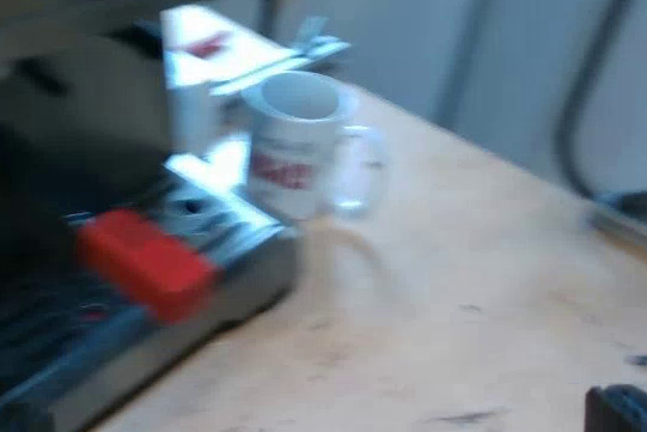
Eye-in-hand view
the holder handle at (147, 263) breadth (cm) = 2.7
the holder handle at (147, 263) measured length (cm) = 5.1
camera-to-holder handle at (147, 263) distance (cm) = 24.7
